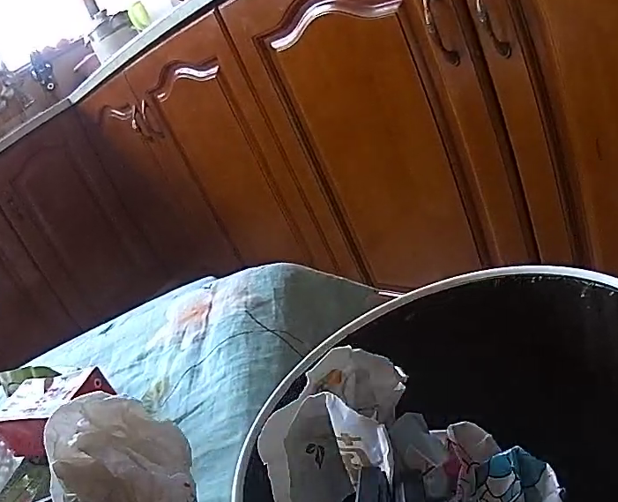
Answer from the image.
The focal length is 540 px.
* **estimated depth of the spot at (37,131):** 59.9 in
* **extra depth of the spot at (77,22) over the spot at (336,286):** 65.3 in
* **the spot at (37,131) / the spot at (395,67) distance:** 49.3 in
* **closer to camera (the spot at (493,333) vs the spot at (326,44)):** the spot at (493,333)
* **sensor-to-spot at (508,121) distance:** 25.7 in
